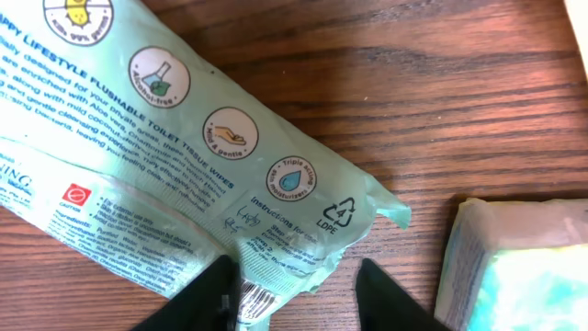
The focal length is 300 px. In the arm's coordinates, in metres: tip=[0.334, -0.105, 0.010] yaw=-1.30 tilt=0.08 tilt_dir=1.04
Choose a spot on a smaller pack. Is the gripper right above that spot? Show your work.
Smaller pack: pixel (514, 262)
Where the gripper would land: (292, 271)
Error right in the picture ≈ 0.059 m
Error up in the picture ≈ 0.015 m
Picture right, in the arm's axes = (cos(yaw), sin(yaw)) = (cos(-1.30), sin(-1.30)) = (0.267, -0.964)
Picture up, in the arm's axes = (-sin(yaw), cos(yaw)) = (0.964, 0.267)
Move = error right · picture right + error up · picture up = 0.059 · (0.267, -0.964) + 0.015 · (0.964, 0.267) = (0.030, -0.053) m
Target = tip + move = (0.334, -0.105) + (0.030, -0.053) = (0.364, -0.158) m
Length of the move = √(0.030² + (-0.053)²) = 0.061 m
Lined up (within 0.02 m)? 0.061 ≥ 0.02, so no
